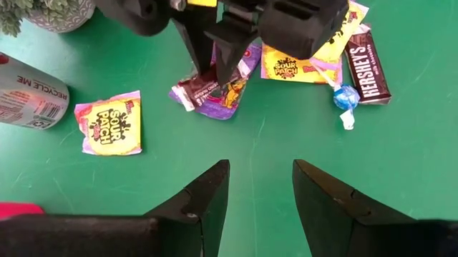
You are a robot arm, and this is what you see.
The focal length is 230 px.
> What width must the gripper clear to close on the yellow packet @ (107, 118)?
0.061 m
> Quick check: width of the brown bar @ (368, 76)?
0.028 m
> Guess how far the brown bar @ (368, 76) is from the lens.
0.215 m
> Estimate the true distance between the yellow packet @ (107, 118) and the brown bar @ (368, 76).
0.267 m
